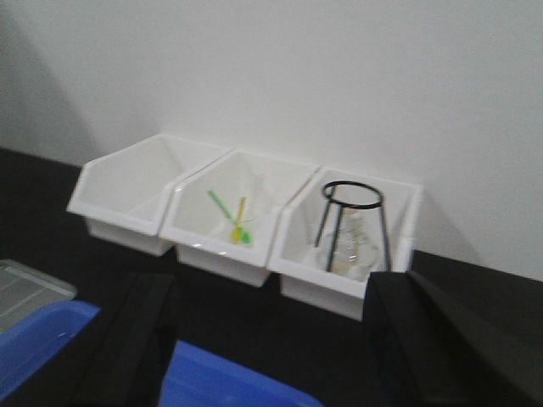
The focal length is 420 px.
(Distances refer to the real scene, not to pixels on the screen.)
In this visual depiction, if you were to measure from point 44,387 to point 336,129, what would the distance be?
627 mm

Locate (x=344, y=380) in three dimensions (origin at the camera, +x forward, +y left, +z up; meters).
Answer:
(0.442, -0.079, -0.200)

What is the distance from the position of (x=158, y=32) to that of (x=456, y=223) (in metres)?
0.580

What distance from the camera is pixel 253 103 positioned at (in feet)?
2.306

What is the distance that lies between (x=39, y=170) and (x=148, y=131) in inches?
10.79

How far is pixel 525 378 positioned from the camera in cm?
6.4

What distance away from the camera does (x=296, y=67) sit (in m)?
0.652

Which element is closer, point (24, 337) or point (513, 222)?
point (24, 337)

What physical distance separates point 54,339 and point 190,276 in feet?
0.594

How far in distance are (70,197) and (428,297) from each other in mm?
803

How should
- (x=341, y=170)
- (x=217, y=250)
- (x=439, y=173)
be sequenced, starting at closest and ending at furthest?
1. (x=217, y=250)
2. (x=439, y=173)
3. (x=341, y=170)

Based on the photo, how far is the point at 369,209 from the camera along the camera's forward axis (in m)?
0.531

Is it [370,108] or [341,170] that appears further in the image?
[341,170]

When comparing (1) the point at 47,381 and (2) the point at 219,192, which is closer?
(1) the point at 47,381

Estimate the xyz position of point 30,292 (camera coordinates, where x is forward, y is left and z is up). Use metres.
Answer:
(0.532, 0.302, -0.129)

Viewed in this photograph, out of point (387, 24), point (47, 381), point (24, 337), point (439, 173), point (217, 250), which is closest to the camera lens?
point (47, 381)

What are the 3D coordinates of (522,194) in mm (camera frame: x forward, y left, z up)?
(596, -357, -6)

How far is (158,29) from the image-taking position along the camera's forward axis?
718 mm

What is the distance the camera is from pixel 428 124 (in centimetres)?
60.9

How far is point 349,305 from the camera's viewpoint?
1.694 ft

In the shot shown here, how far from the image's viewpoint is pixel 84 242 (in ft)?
2.128

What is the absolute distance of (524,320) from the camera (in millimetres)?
542

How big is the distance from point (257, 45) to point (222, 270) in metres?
0.353
